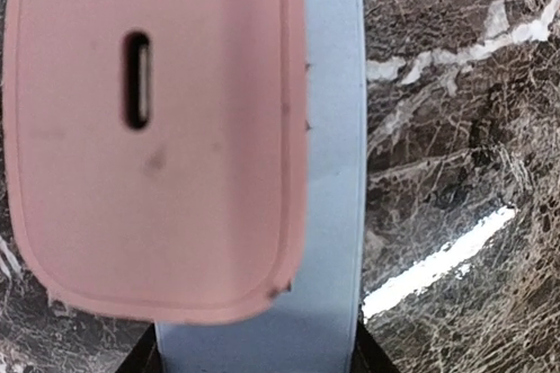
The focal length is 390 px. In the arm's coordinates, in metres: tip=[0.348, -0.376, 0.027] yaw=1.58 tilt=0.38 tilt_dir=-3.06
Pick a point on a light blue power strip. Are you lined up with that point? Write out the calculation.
Light blue power strip: pixel (285, 356)
Going straight down, the gripper lands at: (258, 342)
Offset right in the picture ~ 0.006 m
Offset up in the picture ~ 0.008 m (measured in the arm's xy plane; from this camera angle, the point appears below the landing spot)
Picture right, in the arm's axes = (cos(yaw), sin(yaw)) = (cos(1.58), sin(1.58)) = (-0.009, 1.000)
Picture up, in the arm's axes = (-sin(yaw), cos(yaw)) = (-1.000, -0.009)
Move = offset right * picture right + offset up * picture up = 0.006 * (-0.009, 1.000) + 0.008 * (-1.000, -0.009) = (-0.008, 0.006) m
Goal = tip + move = (0.348, -0.376) + (-0.008, 0.006) = (0.340, -0.370) m
Distance to move = sqrt((-0.008)**2 + 0.006**2) = 0.010 m
Lined up (within 0.02 m)? 0.010 < 0.02, so yes
